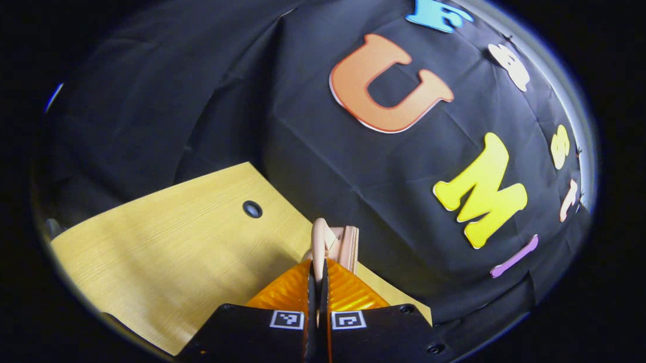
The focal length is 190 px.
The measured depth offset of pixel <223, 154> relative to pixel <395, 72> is 167 mm.
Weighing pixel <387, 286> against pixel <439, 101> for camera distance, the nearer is pixel <439, 101>.
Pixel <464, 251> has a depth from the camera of 466 mm.
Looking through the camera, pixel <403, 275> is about 547 mm away.
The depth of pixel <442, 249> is 480 mm.
